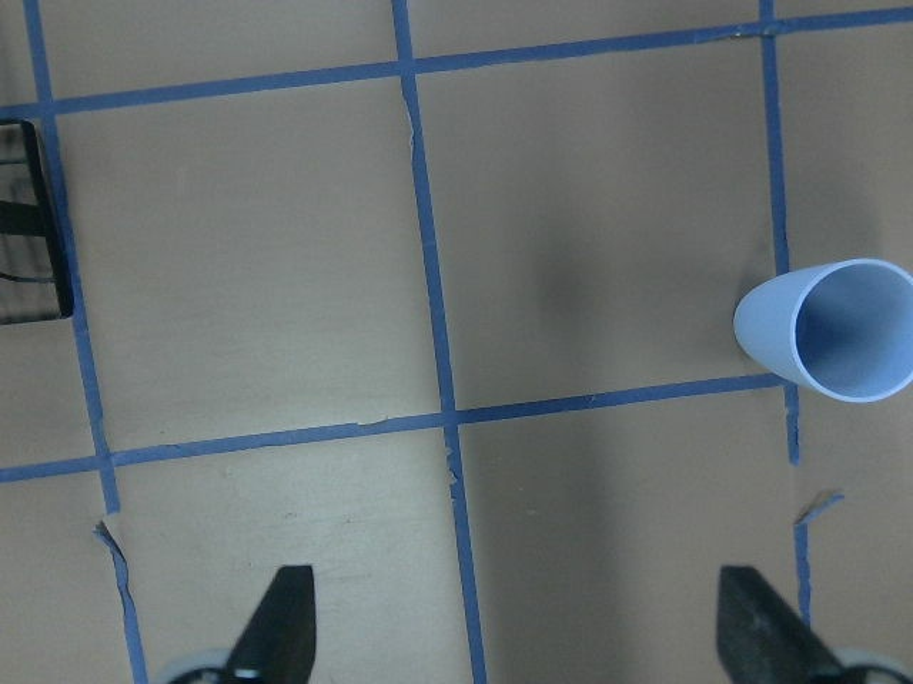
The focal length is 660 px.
end-effector offset to the blue cup: 23.6cm right, 3.6cm up and 29.6cm forward.
